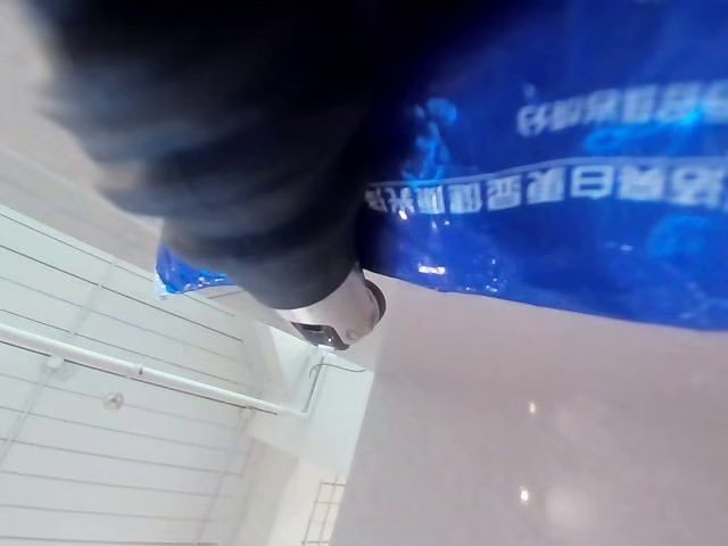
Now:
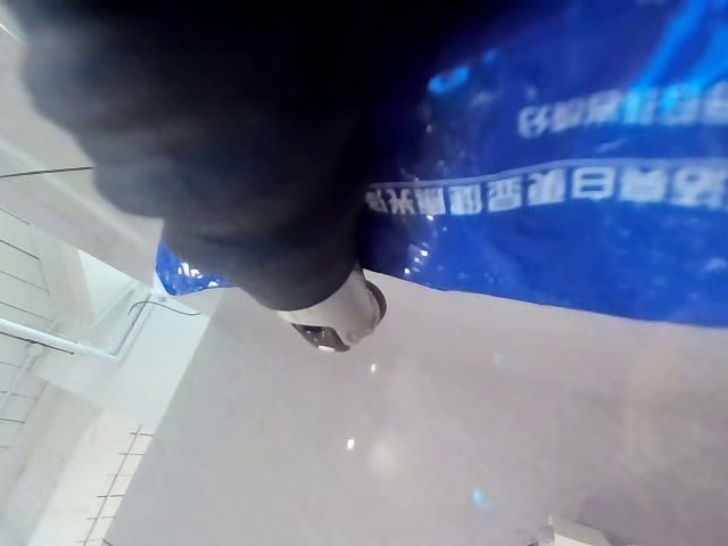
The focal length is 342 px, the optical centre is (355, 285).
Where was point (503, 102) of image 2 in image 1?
on the gripper
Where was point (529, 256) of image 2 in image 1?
on the gripper
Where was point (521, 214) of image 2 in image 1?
on the gripper
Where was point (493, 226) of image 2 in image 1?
on the gripper
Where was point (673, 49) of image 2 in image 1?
on the gripper
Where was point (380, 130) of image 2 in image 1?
on the gripper
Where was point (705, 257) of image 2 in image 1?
on the gripper
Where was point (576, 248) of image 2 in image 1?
on the gripper
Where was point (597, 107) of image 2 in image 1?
on the gripper
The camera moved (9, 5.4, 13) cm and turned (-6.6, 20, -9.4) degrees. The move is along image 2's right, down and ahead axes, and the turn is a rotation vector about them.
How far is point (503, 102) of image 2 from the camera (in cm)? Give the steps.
Match in image 1: it moves with the camera, so can't triangulate
Estimated depth ≈ 6.0 cm
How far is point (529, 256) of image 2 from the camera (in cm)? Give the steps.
Match in image 1: it moves with the camera, so can't triangulate
Estimated depth ≈ 7.2 cm
